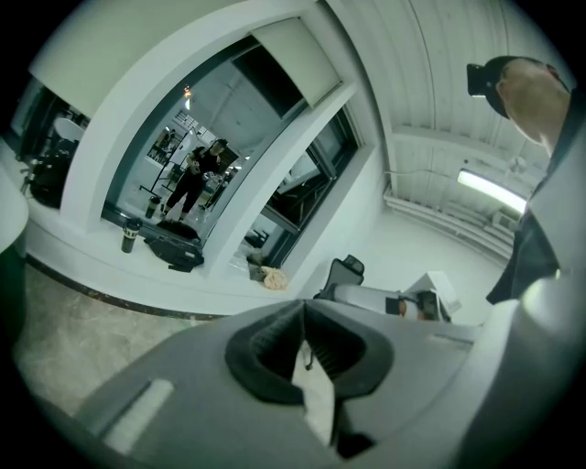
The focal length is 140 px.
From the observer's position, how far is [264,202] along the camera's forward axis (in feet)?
2.72

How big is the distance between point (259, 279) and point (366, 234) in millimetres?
1979

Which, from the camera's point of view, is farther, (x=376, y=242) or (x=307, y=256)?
(x=376, y=242)

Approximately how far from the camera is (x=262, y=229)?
216.3 cm

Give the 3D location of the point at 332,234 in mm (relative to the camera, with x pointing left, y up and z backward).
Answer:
(-400, -28, -1515)

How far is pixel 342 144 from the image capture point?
1.60 metres

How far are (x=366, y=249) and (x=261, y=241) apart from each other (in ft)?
6.03

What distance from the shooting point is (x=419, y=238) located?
6.139ft

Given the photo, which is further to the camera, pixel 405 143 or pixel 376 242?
pixel 376 242

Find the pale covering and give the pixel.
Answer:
(298, 58)

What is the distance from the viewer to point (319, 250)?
1.45 metres

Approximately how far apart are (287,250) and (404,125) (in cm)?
200.9

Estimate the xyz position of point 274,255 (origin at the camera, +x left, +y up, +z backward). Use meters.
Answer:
(0.263, -0.261, -1.559)

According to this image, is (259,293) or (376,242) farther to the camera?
(376,242)

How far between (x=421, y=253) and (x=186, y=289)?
9.532 feet

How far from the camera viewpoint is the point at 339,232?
158.2 cm

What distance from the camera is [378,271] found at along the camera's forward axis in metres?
2.09

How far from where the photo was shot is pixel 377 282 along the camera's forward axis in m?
2.03
